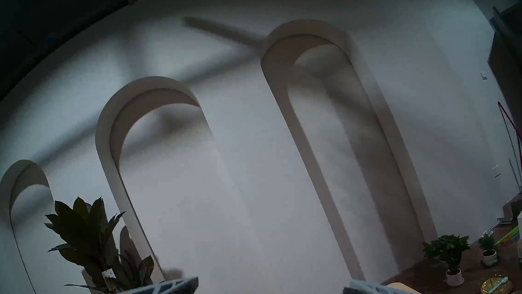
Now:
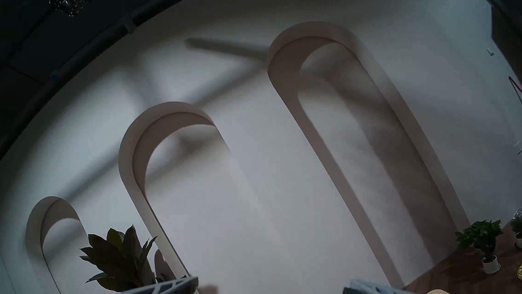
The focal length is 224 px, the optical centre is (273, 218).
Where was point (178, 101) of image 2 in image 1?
[166, 77]
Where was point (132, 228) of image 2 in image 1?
[100, 200]
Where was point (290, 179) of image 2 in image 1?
[269, 171]
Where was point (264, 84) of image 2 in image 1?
[255, 73]
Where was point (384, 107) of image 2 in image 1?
[370, 114]
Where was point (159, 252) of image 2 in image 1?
[126, 228]
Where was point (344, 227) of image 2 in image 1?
[316, 224]
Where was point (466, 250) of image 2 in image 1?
[432, 262]
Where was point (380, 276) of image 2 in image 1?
[347, 277]
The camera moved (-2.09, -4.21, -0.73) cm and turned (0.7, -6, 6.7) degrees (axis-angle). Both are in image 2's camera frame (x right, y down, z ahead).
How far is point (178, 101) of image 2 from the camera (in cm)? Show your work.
In image 1: (166, 77)
Lens distortion: too large to triangulate
Estimated depth ≈ 153.9 cm
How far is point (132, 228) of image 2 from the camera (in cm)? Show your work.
In image 1: (100, 200)
Lens distortion: too large to triangulate
Estimated depth ≈ 134.0 cm
